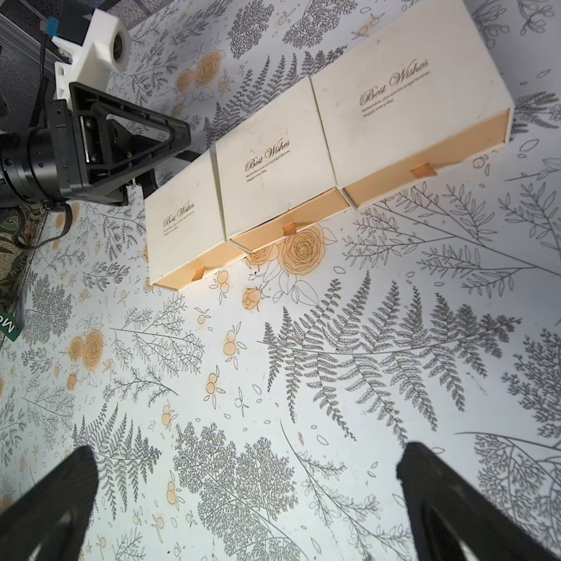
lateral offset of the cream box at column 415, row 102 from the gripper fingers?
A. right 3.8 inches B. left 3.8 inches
A. right 3.8 inches
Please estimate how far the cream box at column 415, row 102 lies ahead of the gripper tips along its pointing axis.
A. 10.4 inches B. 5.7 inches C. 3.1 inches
B. 5.7 inches
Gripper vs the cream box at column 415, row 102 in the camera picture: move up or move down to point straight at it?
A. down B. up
B. up
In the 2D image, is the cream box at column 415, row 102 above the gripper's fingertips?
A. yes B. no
A. yes
